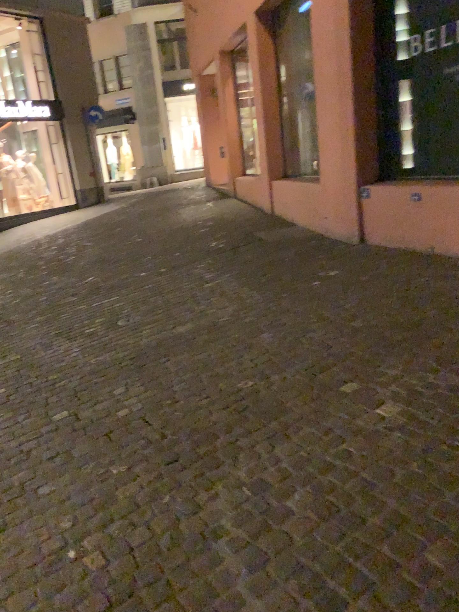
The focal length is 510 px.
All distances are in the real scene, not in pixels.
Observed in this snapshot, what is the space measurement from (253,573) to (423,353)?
5.82 feet

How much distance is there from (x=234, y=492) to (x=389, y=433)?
2.48 ft

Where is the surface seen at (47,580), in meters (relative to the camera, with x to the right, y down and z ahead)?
(-0.65, 1.02, 1.83)

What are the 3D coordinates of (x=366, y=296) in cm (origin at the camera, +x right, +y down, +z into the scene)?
(112, -2, 412)

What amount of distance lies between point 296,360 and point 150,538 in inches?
61.9

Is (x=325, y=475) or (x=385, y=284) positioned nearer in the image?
(x=325, y=475)

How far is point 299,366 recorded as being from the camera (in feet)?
10.4

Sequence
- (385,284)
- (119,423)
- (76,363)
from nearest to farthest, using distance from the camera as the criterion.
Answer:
(119,423)
(76,363)
(385,284)

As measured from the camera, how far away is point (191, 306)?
188 inches

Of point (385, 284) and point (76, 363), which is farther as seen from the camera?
point (385, 284)

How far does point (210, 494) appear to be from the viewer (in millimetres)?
2121

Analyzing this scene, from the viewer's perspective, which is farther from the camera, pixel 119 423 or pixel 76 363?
pixel 76 363

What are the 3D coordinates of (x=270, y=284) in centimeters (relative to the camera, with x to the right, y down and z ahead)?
(41, -14, 495)

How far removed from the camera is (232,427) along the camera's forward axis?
8.55 ft

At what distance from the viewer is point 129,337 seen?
14.0 feet

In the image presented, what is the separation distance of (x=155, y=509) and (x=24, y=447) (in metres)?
1.12

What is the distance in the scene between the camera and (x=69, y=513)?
7.13 ft

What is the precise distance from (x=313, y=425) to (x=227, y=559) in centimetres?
88

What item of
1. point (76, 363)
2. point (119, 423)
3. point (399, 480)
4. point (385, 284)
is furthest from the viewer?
point (385, 284)

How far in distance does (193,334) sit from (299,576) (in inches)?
99.3

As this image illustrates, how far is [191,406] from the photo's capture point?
2906 mm

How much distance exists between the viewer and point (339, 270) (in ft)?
16.3

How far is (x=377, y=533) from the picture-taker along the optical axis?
174cm
